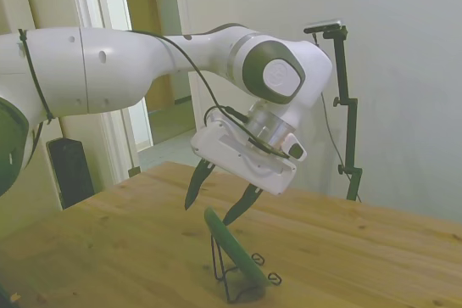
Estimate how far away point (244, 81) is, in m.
0.49
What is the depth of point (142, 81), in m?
0.42
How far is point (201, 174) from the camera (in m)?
0.57
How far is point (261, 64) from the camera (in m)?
0.47
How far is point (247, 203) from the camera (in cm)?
61.2
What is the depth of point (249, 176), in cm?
58.7
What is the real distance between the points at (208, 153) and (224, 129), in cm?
4.7
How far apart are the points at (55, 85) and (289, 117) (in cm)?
34.7
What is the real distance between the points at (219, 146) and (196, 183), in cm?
8.1
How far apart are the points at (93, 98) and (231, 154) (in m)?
0.26
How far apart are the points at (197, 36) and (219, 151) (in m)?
0.20
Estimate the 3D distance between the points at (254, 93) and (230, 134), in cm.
9.1
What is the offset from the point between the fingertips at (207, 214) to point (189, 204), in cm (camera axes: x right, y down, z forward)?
-3.0, -2.5, -2.8
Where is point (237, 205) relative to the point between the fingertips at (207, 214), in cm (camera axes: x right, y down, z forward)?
5.6, -1.5, 0.3
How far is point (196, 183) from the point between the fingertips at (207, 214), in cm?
7.2
